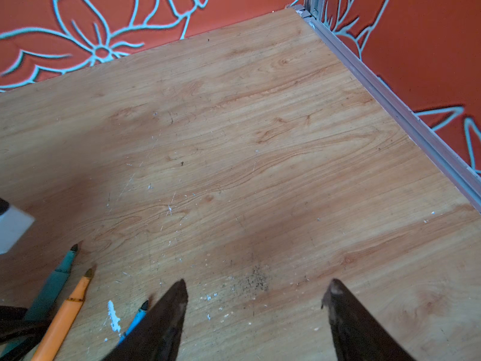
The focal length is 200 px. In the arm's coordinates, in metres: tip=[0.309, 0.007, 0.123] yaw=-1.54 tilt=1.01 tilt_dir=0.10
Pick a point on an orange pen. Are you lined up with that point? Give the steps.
Orange pen: pixel (58, 328)
Spot straight below the gripper: (269, 297)
Gap right in the image ≈ -0.187 m
Gap up in the image ≈ -0.020 m
Image right, in the arm's axes = (cos(yaw), sin(yaw)) = (cos(-1.54), sin(-1.54)) = (0.031, -1.000)
Image up, in the arm's axes = (-sin(yaw), cos(yaw)) = (1.000, 0.031)
Move = gap right × image right + gap up × image up = -0.187 × (0.031, -1.000) + (-0.020) × (1.000, 0.031) = (-0.026, 0.186) m
Target = tip + move = (0.309, 0.007) + (-0.026, 0.186) = (0.283, 0.193) m
Distance to move = √((-0.026)² + 0.186²) = 0.188 m
Lined up (within 0.02 m)? 0.188 ≥ 0.02, so no
